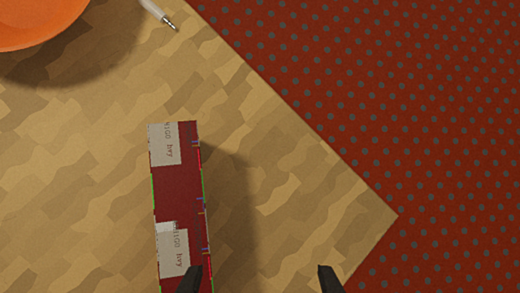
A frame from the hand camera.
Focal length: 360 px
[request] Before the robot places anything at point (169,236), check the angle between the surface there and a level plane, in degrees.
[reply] 0
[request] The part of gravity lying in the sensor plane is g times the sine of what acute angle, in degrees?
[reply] 14
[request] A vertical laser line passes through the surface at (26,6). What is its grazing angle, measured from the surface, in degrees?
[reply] 90
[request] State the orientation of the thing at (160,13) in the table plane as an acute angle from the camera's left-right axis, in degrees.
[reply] 40
